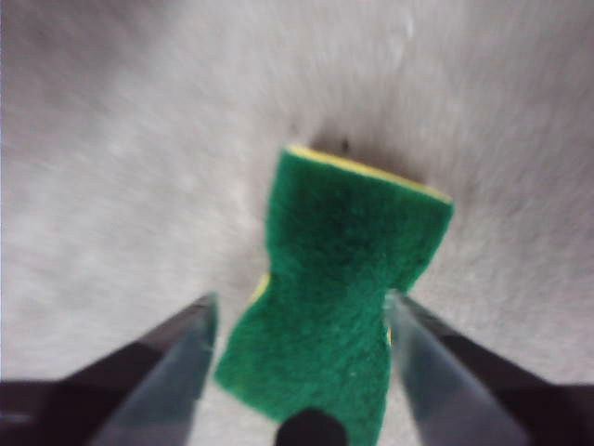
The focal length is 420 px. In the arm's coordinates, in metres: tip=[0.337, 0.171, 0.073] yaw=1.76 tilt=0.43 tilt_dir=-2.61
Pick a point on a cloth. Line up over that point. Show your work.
Cloth: at (338, 289)
Going straight down, the gripper lands at: (312, 294)
Error right in the image ≈ 0.010 m
Error up in the image ≈ 0.002 m
Image right, in the arm's axes = (cos(yaw), sin(yaw)) = (cos(1.76), sin(1.76)) = (-0.188, 0.982)
Image up, in the arm's axes = (-sin(yaw), cos(yaw)) = (-0.982, -0.188)
Move = error right × image right + error up × image up = 0.010 × (-0.188, 0.982) + 0.002 × (-0.982, -0.188) = (-0.004, 0.009) m
New position = tip + move = (0.337, 0.171) + (-0.004, 0.009) = (0.333, 0.180) m
Length of the move = √((-0.004)² + 0.009²) = 0.010 m
Lined up to begin with (within 0.02 m)? 0.010 < 0.02, so yes
